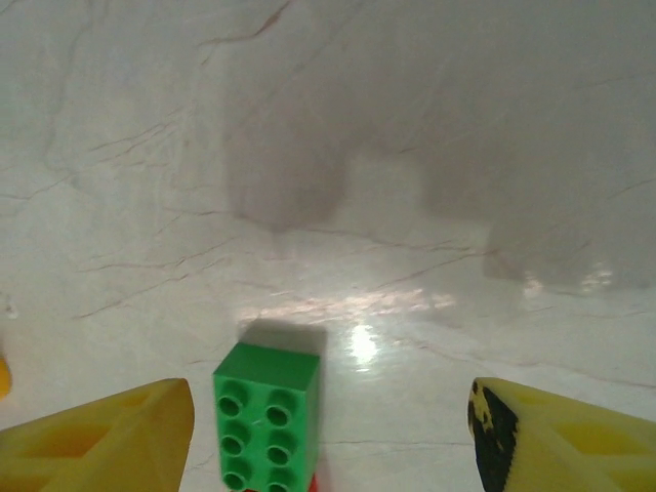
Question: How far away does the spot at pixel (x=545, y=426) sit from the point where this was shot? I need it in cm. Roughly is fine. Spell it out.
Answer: Seven centimetres

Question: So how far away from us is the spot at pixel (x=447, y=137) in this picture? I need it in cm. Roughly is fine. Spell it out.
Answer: Eleven centimetres

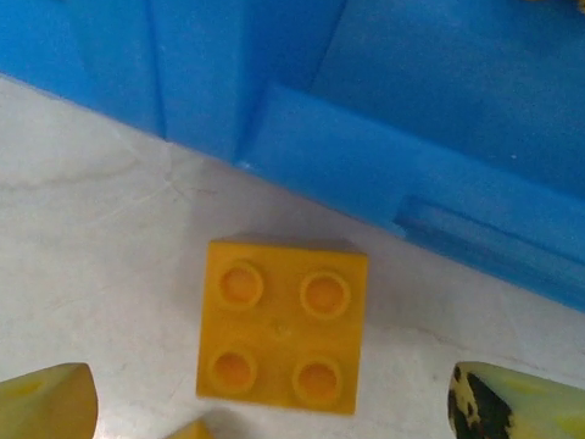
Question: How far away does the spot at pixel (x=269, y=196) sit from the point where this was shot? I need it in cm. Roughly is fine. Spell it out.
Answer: Thirteen centimetres

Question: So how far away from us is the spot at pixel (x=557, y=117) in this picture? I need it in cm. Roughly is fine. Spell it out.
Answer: Twelve centimetres

